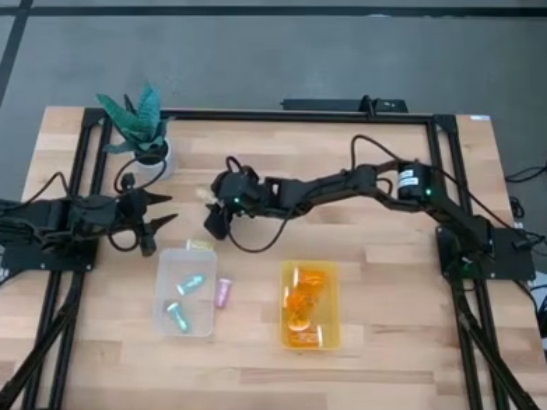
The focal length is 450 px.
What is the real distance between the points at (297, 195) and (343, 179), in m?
0.109
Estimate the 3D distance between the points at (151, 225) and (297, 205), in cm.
31.1
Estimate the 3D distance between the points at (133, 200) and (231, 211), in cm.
23.5
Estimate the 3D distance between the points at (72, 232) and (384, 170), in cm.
59.3
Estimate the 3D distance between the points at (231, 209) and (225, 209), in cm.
1.4
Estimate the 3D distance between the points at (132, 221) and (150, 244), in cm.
5.9
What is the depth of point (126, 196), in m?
0.895
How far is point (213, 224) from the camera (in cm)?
98.1
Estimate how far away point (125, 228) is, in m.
0.929
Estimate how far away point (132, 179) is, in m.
0.958
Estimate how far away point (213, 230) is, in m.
0.987
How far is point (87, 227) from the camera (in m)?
0.847
